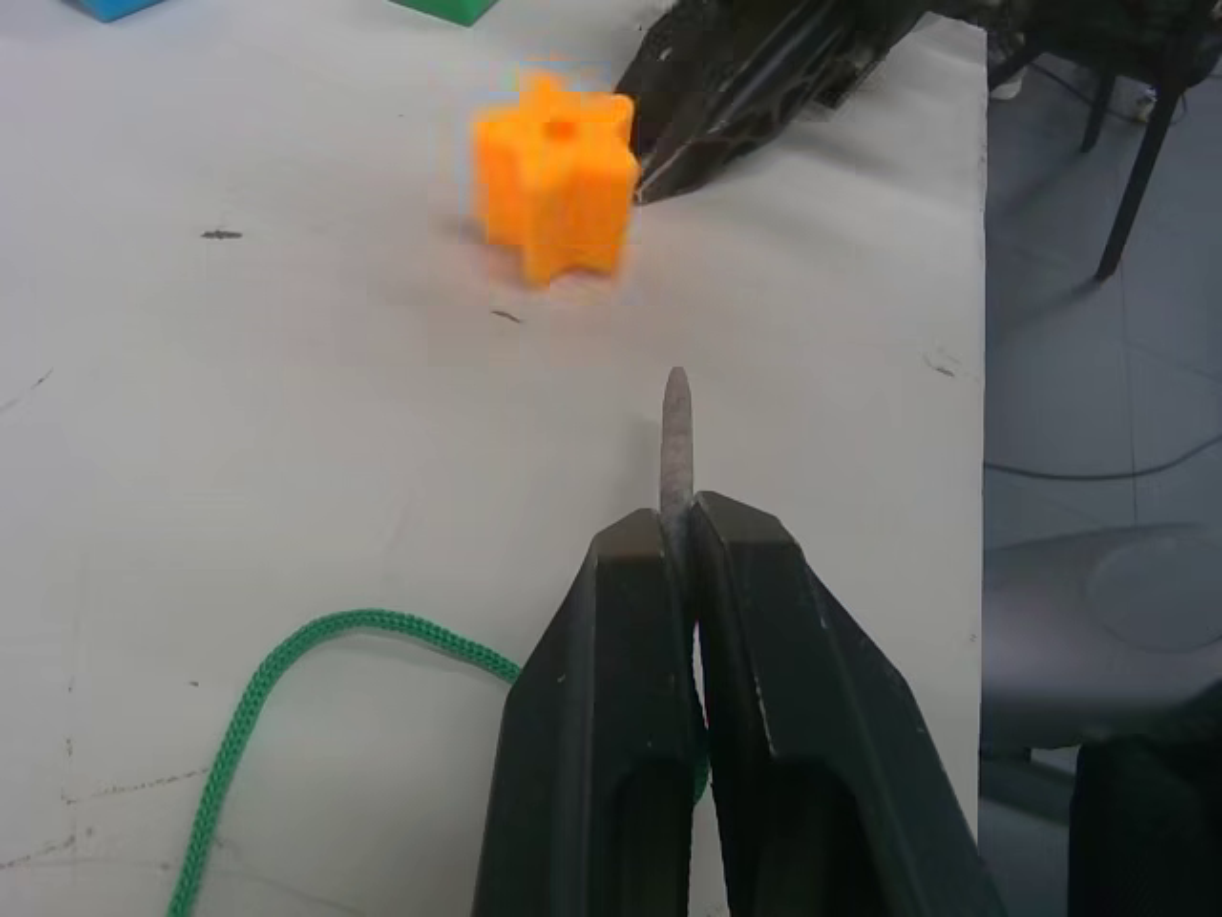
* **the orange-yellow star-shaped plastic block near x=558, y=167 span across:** 3.3 centimeters
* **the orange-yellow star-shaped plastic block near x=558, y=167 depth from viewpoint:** 14.4 centimeters
